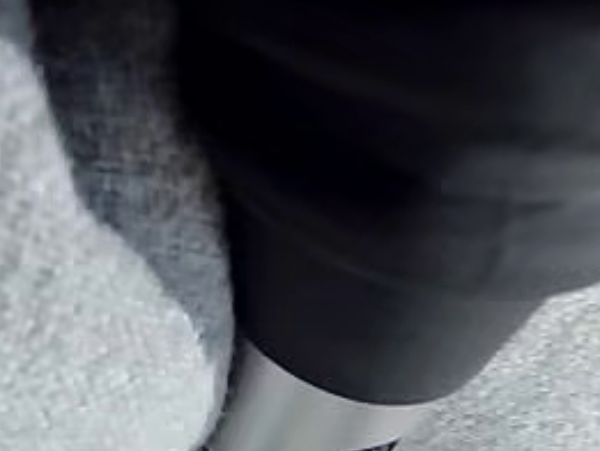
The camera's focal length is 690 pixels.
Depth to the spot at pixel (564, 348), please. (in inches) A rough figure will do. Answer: 4 inches
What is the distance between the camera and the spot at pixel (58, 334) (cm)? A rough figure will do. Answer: 6 centimetres
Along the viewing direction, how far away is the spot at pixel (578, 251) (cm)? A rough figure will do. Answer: 7 centimetres
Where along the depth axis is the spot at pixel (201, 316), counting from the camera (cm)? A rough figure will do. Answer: 7 centimetres
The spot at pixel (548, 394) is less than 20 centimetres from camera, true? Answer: yes
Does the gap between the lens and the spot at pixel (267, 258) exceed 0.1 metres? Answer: no
